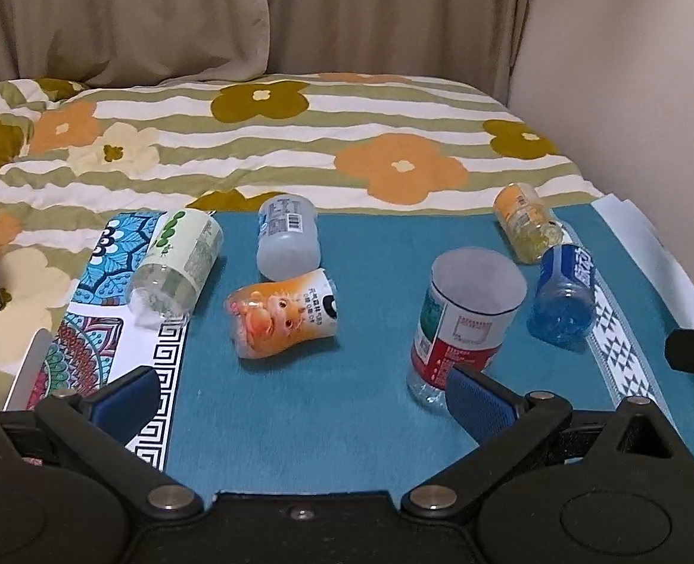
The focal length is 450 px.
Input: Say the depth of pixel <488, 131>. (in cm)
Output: 111.7 centimetres
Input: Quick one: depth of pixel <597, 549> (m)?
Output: 0.046 metres
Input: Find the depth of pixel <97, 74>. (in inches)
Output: 51.5 inches
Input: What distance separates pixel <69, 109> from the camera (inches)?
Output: 42.2 inches
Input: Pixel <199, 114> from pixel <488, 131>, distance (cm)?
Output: 77.5 centimetres
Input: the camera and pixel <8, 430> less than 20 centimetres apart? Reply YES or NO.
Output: YES
